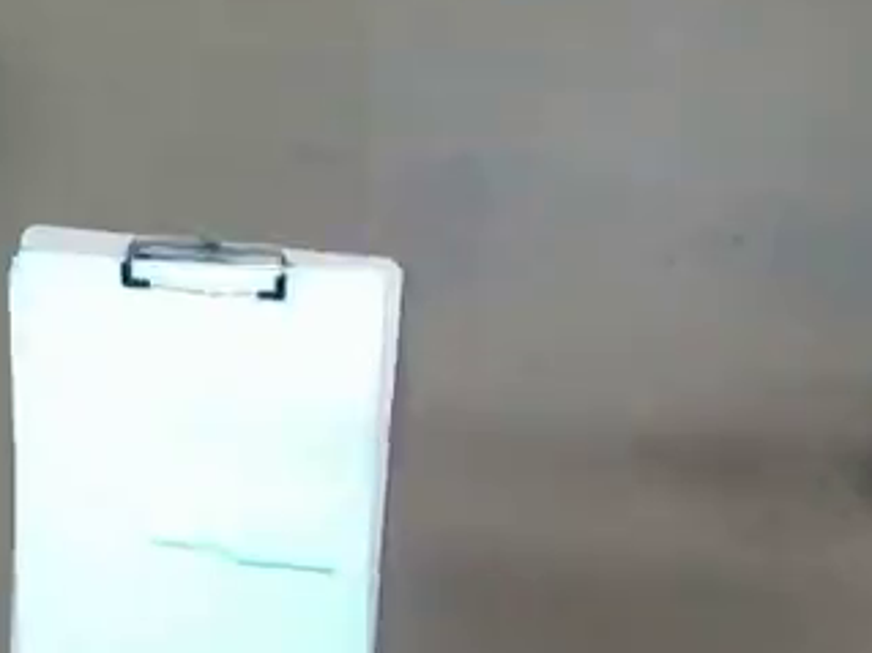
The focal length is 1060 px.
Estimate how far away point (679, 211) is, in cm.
57.6
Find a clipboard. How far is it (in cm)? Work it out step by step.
Position in the image: (206, 383)
Opposite edges: (13, 487), (384, 514)
Apparent size = √((384 − 13)² + (514 − 487)²) = 372 px
Physical size ≈ 22.2 cm
Distance from the camera = focal length × physical size ÷ apparent size = 1060 × 22.2 ÷ 372 = 63.3 cm
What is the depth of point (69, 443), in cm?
61.7
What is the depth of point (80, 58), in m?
0.58
